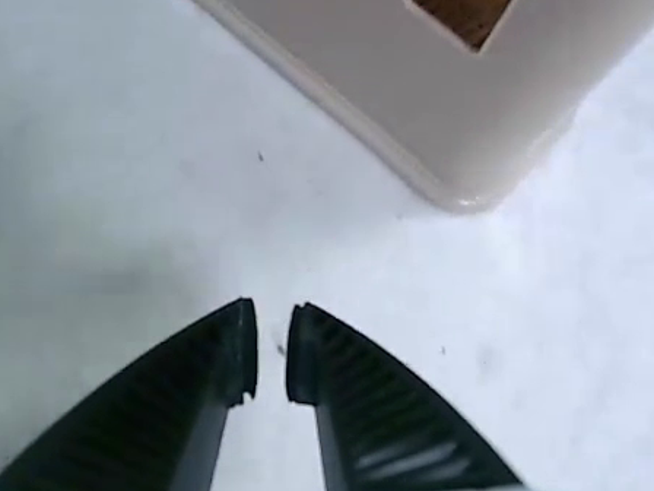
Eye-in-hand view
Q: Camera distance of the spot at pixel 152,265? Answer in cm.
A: 17.5 centimeters.
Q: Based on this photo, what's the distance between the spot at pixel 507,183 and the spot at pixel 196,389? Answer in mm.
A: 132 millimeters.
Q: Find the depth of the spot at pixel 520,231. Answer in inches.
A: 8.1 inches.
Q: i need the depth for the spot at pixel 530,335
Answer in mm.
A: 192 millimeters.
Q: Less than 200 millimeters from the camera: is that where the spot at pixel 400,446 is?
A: Yes.
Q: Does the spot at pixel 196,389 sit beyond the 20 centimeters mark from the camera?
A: No.
